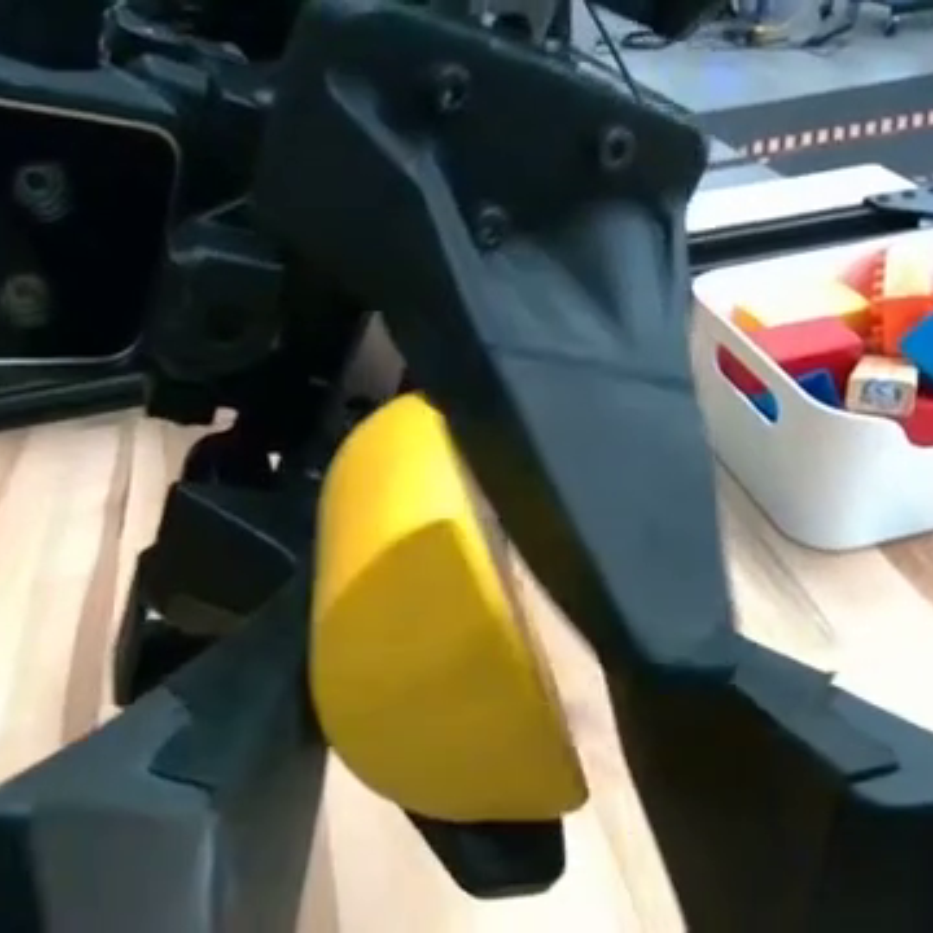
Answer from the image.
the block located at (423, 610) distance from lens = 8 cm
